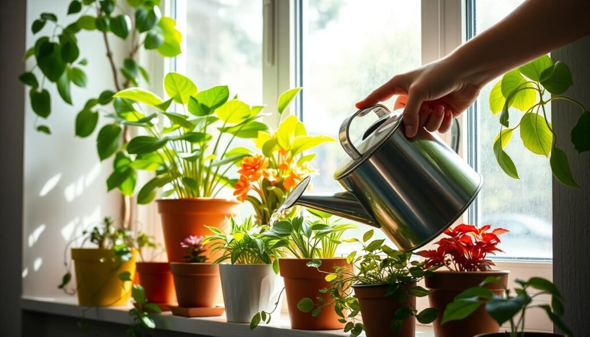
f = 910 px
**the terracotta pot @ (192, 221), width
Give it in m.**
Just about 0.15 m.

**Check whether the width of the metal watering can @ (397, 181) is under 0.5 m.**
yes

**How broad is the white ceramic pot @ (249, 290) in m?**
Looks like 0.10 m.

